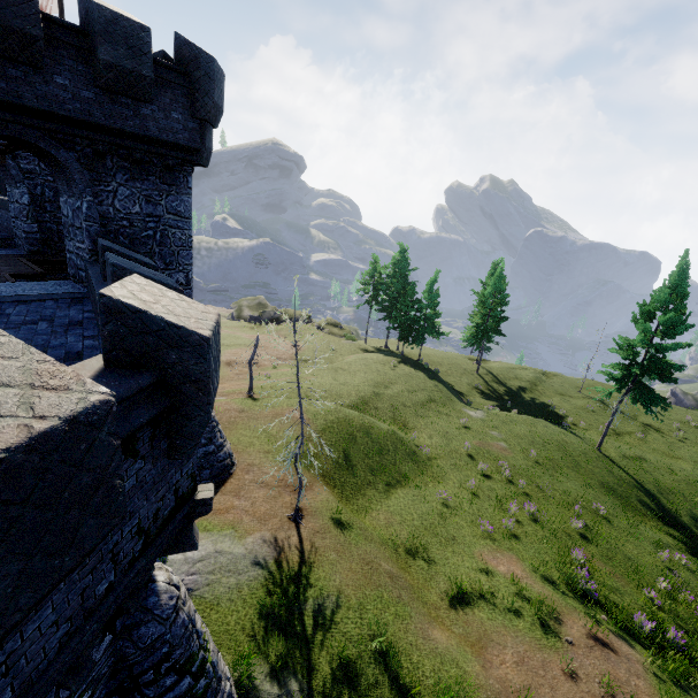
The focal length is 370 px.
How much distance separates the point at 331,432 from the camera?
20950 millimetres

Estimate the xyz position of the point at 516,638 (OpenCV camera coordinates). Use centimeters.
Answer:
(549, 946, 1203)

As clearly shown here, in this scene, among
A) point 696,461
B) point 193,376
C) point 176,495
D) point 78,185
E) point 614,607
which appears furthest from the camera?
point 696,461

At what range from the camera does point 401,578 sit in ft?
44.2

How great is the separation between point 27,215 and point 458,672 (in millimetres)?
23233

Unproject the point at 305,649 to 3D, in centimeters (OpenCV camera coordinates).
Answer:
(-120, 826, 1019)

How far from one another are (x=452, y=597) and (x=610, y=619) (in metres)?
6.10

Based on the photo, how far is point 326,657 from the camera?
33.3 ft

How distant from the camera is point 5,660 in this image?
10.8 ft

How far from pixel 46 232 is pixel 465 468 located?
25023 millimetres

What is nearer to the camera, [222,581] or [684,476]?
[222,581]

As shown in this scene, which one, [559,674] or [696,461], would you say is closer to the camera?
[559,674]

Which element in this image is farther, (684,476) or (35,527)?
(684,476)

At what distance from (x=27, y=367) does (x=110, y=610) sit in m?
3.74

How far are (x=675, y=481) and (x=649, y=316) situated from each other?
41.6 feet

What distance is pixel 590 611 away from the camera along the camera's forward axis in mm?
13330

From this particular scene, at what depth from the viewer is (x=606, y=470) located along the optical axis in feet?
84.9

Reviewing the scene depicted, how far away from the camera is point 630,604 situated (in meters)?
15.2

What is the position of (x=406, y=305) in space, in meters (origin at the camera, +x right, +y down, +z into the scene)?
(6.80, -5.11, 43.22)

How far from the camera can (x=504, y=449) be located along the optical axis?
25.6 m

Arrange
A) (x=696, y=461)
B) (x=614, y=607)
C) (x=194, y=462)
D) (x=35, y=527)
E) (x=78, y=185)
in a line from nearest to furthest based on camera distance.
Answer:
(x=35, y=527)
(x=194, y=462)
(x=78, y=185)
(x=614, y=607)
(x=696, y=461)

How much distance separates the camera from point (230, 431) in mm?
19837

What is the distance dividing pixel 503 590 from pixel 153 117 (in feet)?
66.0
